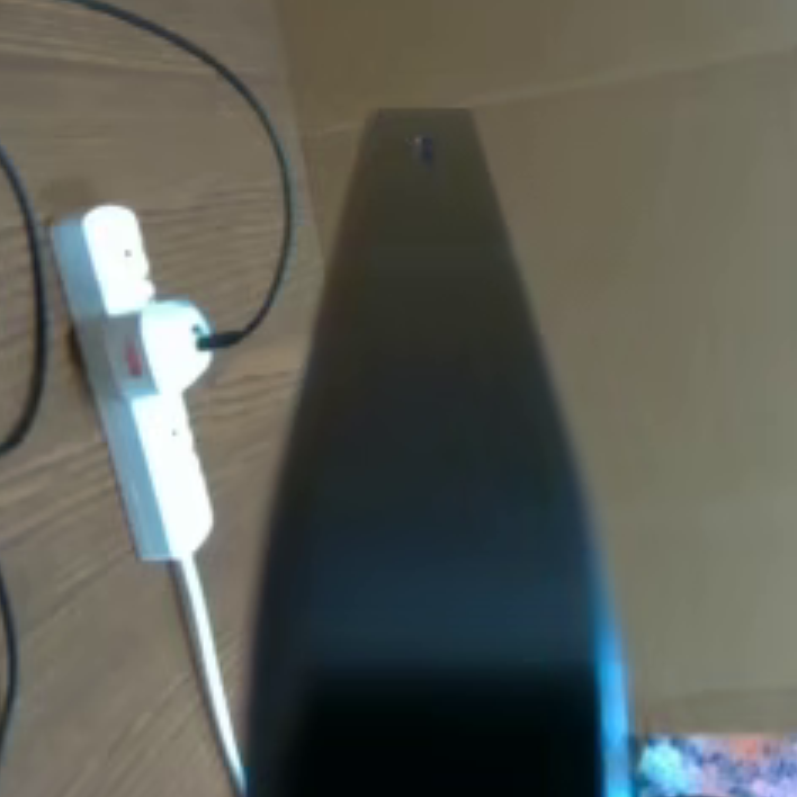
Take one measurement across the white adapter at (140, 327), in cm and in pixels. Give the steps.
Physical span: about 20.2 cm
Edge pixels: (107, 209), (201, 540)
Apparent span = sqrt((201 - 107)^2 + (540 - 209)^2) = 344 px
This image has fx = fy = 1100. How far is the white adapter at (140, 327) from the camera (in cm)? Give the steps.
Distance from the camera = focal length * physical span / apparent span = 1100 * 20.2 / 344 = 64.6 cm
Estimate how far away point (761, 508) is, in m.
0.970
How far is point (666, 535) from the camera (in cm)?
99.8
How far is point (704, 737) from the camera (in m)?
1.053
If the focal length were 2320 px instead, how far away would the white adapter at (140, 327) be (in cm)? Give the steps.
Distance from the camera = focal length * physical span / apparent span = 2320 * 20.2 / 344 = 136.2 cm
